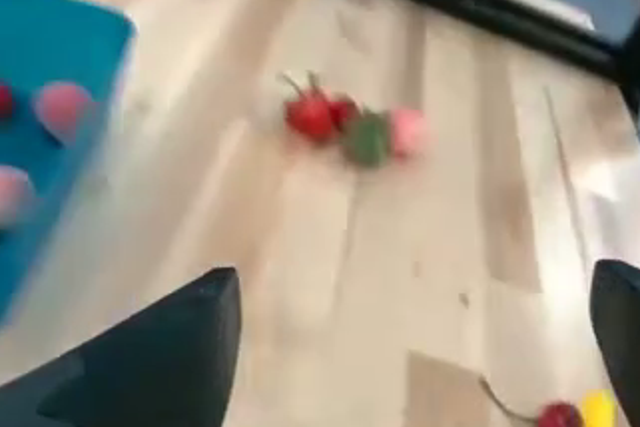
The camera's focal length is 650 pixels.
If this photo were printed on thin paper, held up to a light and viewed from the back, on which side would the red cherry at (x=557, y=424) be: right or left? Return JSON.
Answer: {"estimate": "left"}
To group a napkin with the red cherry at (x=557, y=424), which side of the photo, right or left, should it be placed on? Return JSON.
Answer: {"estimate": "right"}
